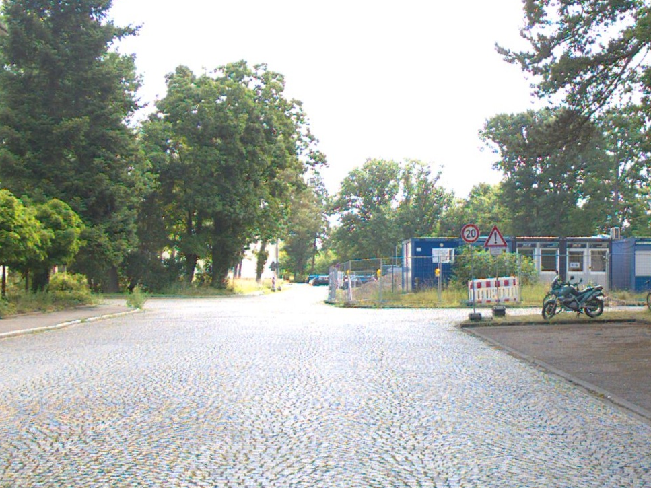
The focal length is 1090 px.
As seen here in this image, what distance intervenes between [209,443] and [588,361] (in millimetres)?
11519

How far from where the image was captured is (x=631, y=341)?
24.0 metres

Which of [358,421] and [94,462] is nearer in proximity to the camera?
[94,462]

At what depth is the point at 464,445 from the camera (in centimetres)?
1003

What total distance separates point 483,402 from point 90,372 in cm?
649

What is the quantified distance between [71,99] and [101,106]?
2.61 meters

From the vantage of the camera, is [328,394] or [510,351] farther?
[510,351]

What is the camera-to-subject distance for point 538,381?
16380 millimetres

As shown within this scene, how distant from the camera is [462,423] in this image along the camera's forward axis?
11.6 meters

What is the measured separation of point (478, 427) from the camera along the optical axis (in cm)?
1150

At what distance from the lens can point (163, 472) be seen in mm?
8296

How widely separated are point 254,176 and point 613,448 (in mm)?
71208

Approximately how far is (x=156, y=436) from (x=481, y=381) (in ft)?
24.1

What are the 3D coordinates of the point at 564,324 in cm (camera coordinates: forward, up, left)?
(3265, -234, -727)

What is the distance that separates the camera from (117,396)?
13.5 m

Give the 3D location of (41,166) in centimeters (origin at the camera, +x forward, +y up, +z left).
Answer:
(4607, 303, 1169)

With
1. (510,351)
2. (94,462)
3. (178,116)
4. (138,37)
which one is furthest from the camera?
(178,116)

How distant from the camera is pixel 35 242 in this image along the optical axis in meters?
38.3

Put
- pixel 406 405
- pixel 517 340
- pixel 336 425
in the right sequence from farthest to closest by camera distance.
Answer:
pixel 517 340 → pixel 406 405 → pixel 336 425

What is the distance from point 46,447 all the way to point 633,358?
43.1 ft

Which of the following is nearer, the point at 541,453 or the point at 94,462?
the point at 94,462

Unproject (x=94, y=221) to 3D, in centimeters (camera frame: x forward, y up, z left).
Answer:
(4796, 93, 994)

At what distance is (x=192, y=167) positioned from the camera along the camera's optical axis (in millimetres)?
80194
